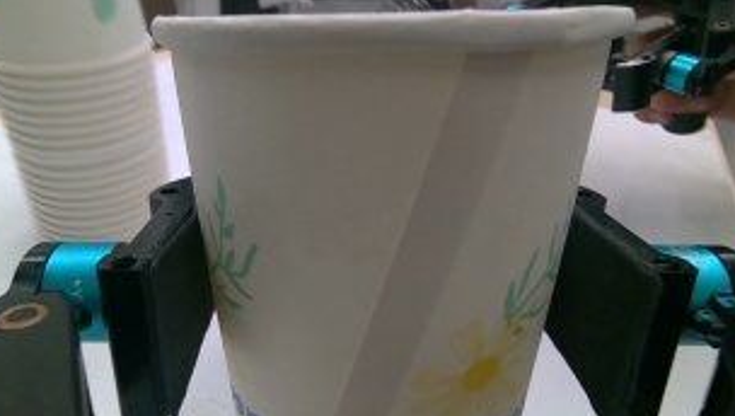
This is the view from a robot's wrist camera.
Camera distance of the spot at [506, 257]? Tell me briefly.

Depth: 7.1 cm.

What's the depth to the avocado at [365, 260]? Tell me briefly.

I'd need a view that shows the avocado, and this one doesn't.

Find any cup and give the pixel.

[380, 255]

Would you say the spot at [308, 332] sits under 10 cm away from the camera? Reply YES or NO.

YES

